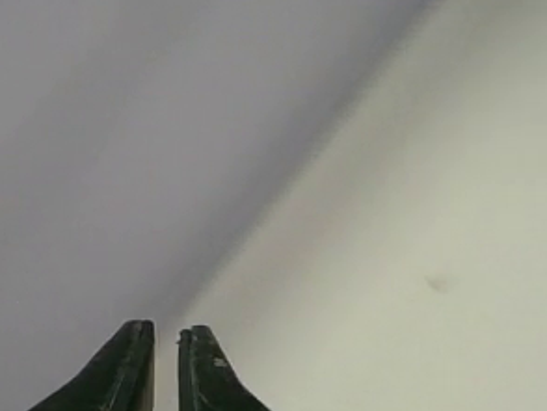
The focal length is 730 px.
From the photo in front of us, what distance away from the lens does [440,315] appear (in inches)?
25.91

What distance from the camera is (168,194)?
829mm

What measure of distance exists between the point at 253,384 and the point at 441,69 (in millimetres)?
403

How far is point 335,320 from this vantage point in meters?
0.72

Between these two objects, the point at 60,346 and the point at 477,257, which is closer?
the point at 477,257

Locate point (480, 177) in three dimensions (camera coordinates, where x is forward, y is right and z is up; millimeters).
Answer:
(721, 195, 25)

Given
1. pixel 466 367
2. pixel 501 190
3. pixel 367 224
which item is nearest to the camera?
pixel 466 367

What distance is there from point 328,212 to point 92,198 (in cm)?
25.9

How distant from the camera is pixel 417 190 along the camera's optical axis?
0.76 meters

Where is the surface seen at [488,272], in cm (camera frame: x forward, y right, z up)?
(65.7, 18.6, -6.0)

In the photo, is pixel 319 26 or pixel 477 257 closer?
pixel 477 257

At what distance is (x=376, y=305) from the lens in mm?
702

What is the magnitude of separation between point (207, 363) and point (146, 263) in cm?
74.2

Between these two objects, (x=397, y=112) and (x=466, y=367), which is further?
(x=397, y=112)

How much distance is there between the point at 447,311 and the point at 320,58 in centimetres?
36.7

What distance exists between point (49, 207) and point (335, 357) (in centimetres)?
33.3

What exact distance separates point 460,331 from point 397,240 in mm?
128

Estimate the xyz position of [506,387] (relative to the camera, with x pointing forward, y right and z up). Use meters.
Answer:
(0.585, 0.182, -0.144)

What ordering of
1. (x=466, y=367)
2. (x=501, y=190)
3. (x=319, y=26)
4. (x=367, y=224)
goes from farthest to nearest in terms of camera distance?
(x=319, y=26) > (x=367, y=224) > (x=501, y=190) > (x=466, y=367)

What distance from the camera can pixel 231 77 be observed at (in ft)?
2.72

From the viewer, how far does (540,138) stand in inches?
27.84

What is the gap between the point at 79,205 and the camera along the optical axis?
2.525 ft

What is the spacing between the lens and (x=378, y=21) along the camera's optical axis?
0.92 metres
